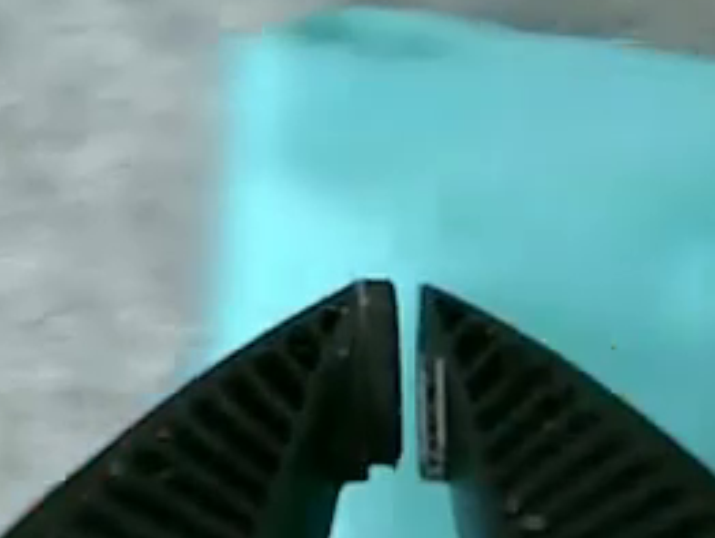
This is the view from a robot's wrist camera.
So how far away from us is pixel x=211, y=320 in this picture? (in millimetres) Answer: 183 millimetres
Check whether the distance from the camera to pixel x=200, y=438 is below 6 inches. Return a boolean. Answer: true
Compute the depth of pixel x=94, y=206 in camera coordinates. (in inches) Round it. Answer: 7 inches
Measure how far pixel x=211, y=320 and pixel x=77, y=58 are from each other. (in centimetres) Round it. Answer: 4 centimetres
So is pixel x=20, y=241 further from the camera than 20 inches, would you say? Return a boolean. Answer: false
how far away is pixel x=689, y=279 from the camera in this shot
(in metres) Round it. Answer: 0.16 metres
